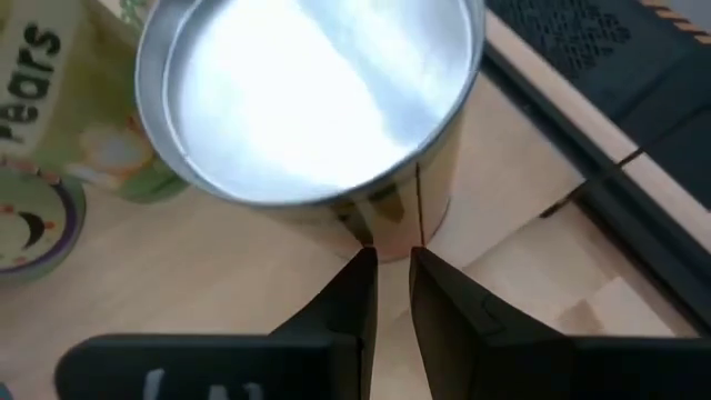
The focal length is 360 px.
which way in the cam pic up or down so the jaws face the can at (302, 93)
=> Direction: up.
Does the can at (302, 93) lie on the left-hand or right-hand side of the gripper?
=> Left.
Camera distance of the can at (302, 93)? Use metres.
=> Looks like 0.065 metres.
